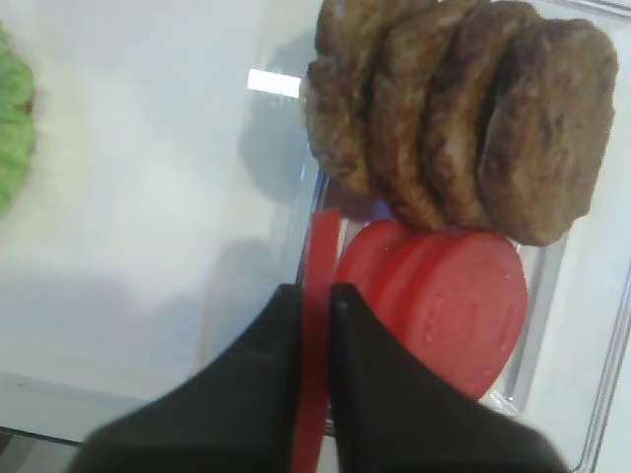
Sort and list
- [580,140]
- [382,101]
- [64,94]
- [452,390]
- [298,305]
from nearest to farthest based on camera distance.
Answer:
1. [452,390]
2. [298,305]
3. [382,101]
4. [580,140]
5. [64,94]

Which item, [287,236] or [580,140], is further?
[287,236]

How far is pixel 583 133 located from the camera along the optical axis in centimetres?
20.3

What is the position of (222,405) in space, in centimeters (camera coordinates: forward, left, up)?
(6.4, 1.3, -2.4)

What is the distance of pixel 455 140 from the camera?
169 millimetres

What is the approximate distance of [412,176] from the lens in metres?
0.179

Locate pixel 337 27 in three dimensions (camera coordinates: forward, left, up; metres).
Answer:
(0.157, -0.006, 0.063)

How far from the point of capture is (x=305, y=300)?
11.2 cm

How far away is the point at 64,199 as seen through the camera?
229 millimetres

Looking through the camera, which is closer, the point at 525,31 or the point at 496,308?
the point at 525,31

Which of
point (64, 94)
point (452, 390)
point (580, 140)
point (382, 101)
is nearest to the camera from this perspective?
point (452, 390)

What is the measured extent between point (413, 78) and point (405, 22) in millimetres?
21

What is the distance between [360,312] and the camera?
0.330 ft

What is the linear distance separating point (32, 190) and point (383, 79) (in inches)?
6.79

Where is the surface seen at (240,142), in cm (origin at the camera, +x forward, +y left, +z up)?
(23.0, 3.7, 3.8)

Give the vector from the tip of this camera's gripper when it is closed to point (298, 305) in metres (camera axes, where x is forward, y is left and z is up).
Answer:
(-0.018, 0.004, 0.007)

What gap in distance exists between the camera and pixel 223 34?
0.743ft

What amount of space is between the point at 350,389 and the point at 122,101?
0.199 meters

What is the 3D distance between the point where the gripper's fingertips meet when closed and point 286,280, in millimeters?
113

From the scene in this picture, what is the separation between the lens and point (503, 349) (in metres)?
0.228

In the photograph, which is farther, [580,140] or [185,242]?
[185,242]

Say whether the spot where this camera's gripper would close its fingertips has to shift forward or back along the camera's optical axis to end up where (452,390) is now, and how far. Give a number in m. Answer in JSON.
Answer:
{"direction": "back", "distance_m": 0.051}

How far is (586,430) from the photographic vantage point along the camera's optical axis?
9.63 inches

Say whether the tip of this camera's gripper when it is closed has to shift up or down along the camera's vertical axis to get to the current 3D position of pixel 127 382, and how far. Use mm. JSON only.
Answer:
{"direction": "down", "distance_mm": 53}

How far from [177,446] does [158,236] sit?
0.628 ft

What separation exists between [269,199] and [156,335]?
86 millimetres

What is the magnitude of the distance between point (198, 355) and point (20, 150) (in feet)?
0.397
